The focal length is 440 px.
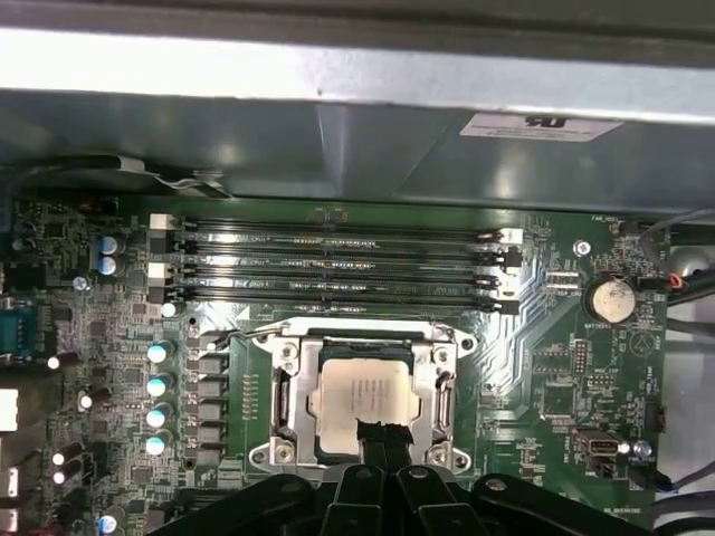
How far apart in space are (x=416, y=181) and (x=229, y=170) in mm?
68

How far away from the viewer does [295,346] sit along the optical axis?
7.84 inches

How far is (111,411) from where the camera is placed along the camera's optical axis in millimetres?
202

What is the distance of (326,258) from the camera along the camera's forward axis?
201mm

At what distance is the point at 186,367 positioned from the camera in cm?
20.2

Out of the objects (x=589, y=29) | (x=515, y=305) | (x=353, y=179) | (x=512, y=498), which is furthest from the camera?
(x=515, y=305)

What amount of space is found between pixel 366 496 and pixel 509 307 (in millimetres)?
116

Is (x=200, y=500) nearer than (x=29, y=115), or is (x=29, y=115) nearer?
(x=29, y=115)

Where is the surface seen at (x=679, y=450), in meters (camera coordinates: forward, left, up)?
(0.226, -0.167, -0.091)

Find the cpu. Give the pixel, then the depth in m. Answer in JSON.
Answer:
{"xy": [363, 391], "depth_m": 0.197}

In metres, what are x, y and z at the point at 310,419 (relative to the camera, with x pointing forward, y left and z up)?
(0.198, 0.020, -0.065)

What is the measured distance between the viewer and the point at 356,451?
196 millimetres

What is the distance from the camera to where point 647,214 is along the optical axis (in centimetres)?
19.3

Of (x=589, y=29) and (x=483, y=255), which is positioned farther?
(x=483, y=255)

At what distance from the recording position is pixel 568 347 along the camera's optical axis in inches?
8.21

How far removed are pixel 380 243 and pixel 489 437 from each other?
0.344ft

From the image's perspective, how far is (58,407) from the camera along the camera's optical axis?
7.87 inches

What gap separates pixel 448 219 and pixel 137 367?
0.518ft
